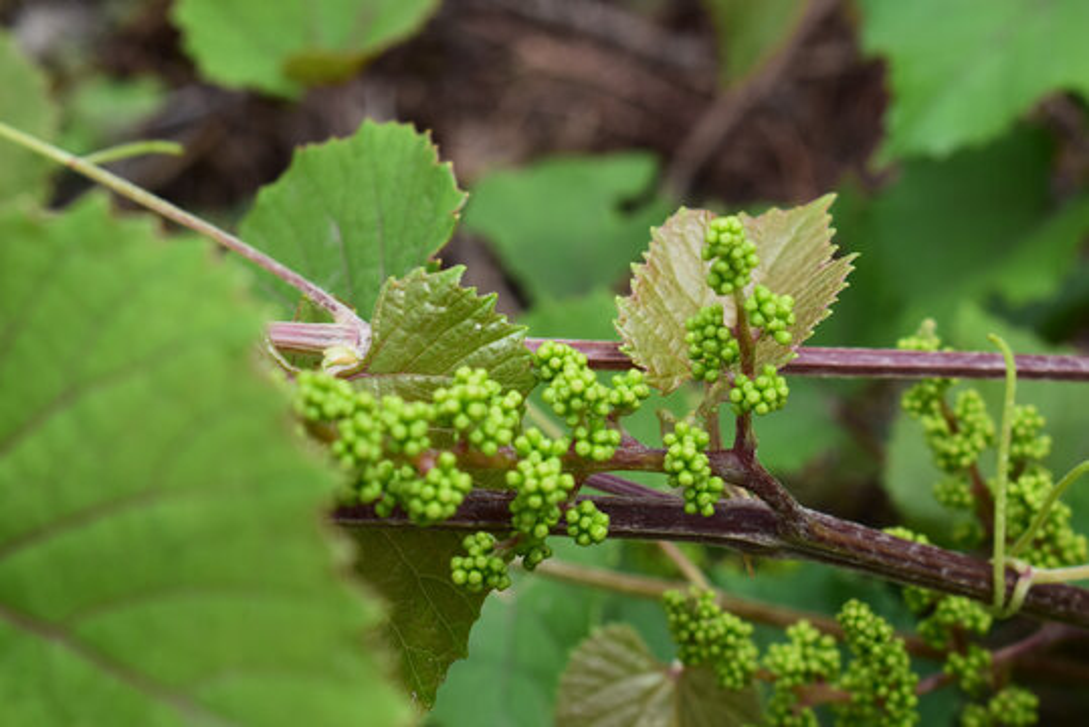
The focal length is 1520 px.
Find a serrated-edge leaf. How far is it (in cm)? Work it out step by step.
Position in the image: (689, 291)
Endpoints: (617, 328), (833, 245)
Size in pixels = √((833 - 617)² + (328 - 245)²) = 231 px
True size ≈ 3.4 cm
Depth = focal length · true size / size in pixels = 1520 · 3.4 / 231 = 22.4 cm
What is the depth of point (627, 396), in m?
0.21
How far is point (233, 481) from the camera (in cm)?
16.2
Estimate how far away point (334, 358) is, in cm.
21.6
